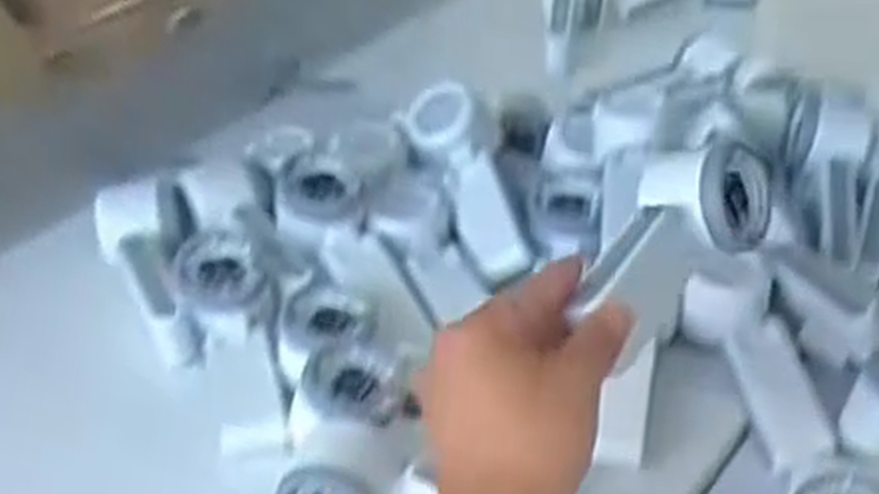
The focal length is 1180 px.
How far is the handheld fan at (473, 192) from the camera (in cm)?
82.9
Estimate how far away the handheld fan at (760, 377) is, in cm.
72.9
